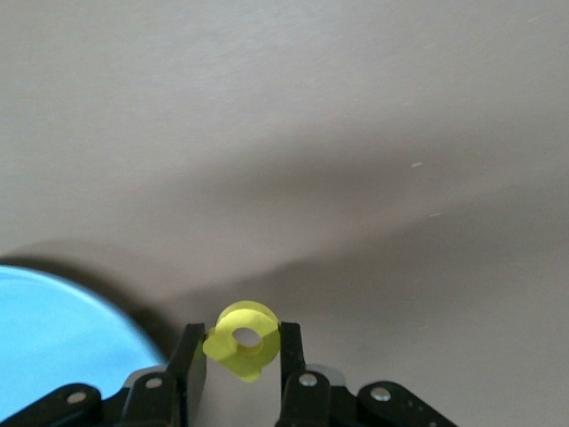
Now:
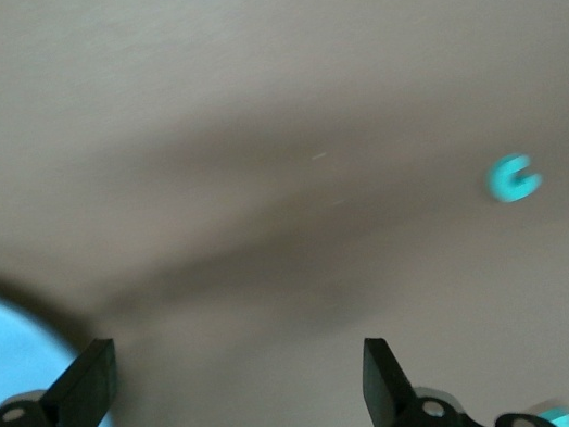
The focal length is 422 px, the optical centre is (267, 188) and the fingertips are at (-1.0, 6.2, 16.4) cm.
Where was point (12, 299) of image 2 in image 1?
[103, 293]
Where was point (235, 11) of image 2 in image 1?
[332, 17]
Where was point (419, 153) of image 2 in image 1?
[526, 170]
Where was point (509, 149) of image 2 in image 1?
out of view
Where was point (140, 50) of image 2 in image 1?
[238, 57]
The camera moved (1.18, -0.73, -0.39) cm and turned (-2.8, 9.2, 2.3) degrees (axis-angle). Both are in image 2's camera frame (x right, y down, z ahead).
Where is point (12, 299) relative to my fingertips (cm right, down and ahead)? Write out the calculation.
In image 1: (103, 293)
Lens distortion: small, but the parallax is too slight for a reliable depth
Depth by eye ≈ 22.6 cm
Right of the camera ≈ -13.8 cm
Down from the camera ≈ 6.0 cm
Offset = (right, down, depth) - fingertips = (-13.8, 6.0, 22.6) - (-1.0, 6.2, 16.4) = (-12.8, -0.2, 6.2) cm
Between the fingers? no
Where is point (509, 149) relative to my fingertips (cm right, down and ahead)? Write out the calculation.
In image 1: out of view, so can't triangulate
Depth by eye ≈ 23.9 cm
Right of the camera ≈ 13.9 cm
Down from the camera ≈ -2.2 cm
Offset = (right, down, depth) - fingertips = (13.9, -2.2, 23.9) - (-1.0, 6.2, 16.4) = (14.9, -8.4, 7.5) cm
Between the fingers? no
